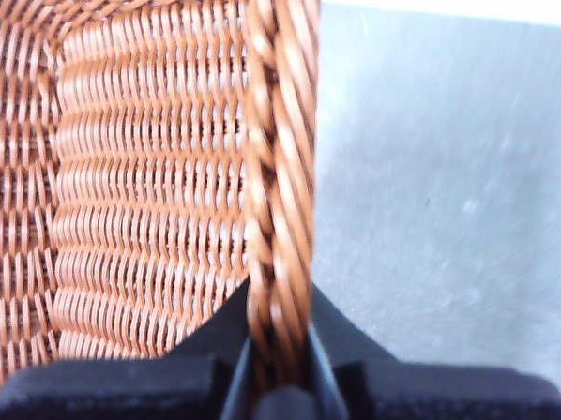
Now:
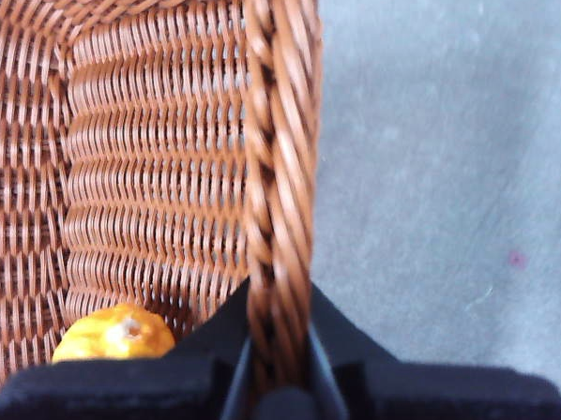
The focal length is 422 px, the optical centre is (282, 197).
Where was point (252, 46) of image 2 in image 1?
moved
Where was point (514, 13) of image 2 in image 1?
[510, 274]
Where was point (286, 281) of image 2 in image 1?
moved
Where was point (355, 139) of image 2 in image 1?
hidden
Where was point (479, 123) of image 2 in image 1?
hidden
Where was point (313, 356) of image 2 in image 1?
on the gripper
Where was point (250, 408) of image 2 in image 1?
on the gripper
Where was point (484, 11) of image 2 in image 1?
[483, 268]
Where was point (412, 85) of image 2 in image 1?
[420, 332]
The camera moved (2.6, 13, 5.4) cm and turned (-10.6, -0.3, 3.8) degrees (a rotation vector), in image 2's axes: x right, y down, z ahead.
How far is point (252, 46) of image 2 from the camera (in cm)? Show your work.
Match in image 1: it moved, so can't triangulate
Depth by eye ≈ 9.2 cm
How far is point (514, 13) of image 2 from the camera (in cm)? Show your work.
Match in image 1: (510, 274)
Lens distortion: small
With the camera's turn undone = (510, 274) rotated by (10.6, 0.3, -3.8) degrees = (512, 180)
Parallax in y = 180 - 13 = 167 px
Pixels from centre = 180 - 197 = -17 px
Depth = (focal length × move down - pixels from centre × move ahead) / parallax = (422 × 13 - (-17) × 5.4) / 167 = (5486 - (-91.8)) / 167 = 5577.8 / 167 = 33.4 cm
